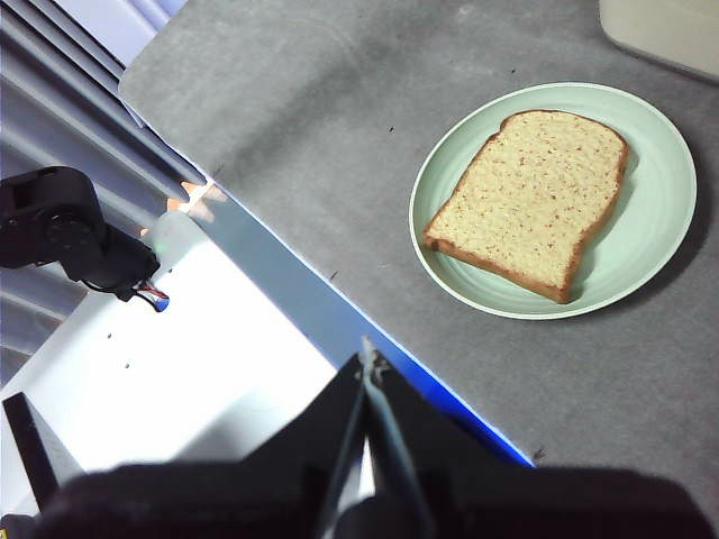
Less than 30 cm between the lens and pixel (330, 40)?
A. Yes
B. No
Answer:
B
Less than 20 cm between the lens and pixel (67, 412)?
A. Yes
B. No
Answer:
B
Less than 90 cm between the lens and pixel (273, 151)?
A. Yes
B. No
Answer:
A
Less than 3 cm between the lens and pixel (109, 513)?
A. No
B. Yes
Answer:
A
Less than 100 cm between the lens and pixel (151, 240)?
A. Yes
B. No
Answer:
A
Less than 7.2 cm between the lens and pixel (561, 490)?
A. No
B. Yes
Answer:
B
So how far away from us is pixel (164, 522) in this picture?
A. 5.3 cm
B. 9.2 cm
C. 28.4 cm
D. 16.2 cm
Answer:
A
